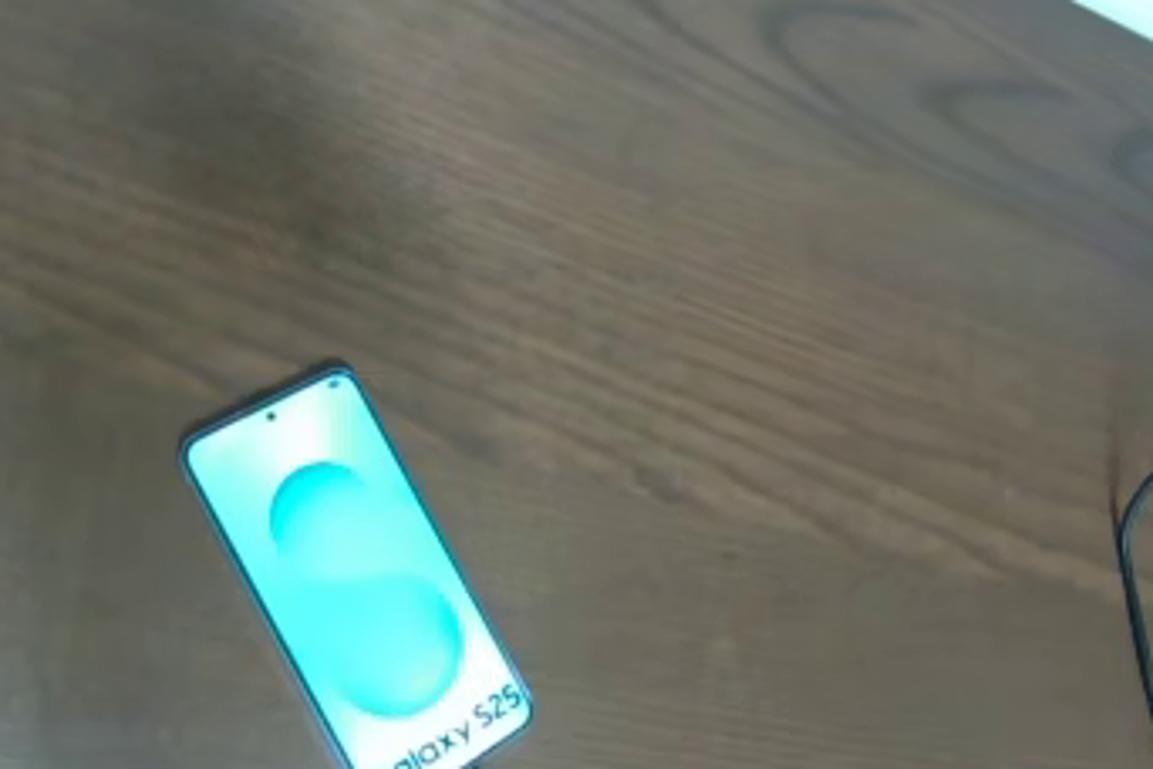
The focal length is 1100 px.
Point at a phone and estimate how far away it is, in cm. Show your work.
Position in the image: (416, 693)
Endpoints: (275, 633), (444, 541)
Apparent span = sqrt((444 - 275)^2 + (633 - 541)^2) = 192 px
Physical span ≈ 6.8 cm
Distance = focal length * physical span / apparent span = 1100 * 6.8 / 192 = 39.0 cm
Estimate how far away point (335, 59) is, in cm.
43.3
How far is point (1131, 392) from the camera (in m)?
0.576
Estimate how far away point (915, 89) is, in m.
0.562
